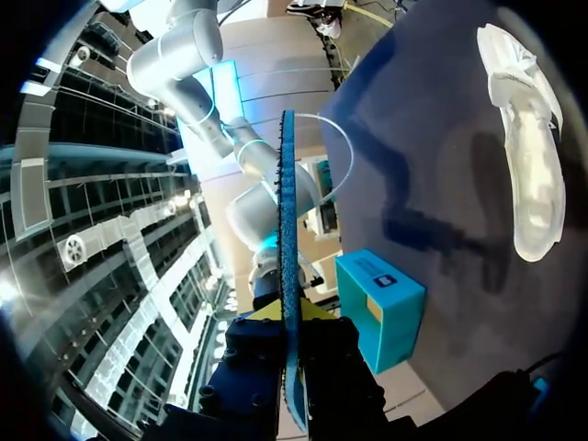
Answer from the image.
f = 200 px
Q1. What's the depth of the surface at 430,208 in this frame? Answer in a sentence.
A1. The depth is 0.35 m.

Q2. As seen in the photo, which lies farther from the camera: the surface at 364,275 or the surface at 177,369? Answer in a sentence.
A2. The surface at 177,369 is further.

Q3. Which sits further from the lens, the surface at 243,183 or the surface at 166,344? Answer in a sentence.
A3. The surface at 166,344 is farther.

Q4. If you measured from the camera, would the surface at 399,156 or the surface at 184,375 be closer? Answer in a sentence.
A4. I'd say the surface at 399,156.

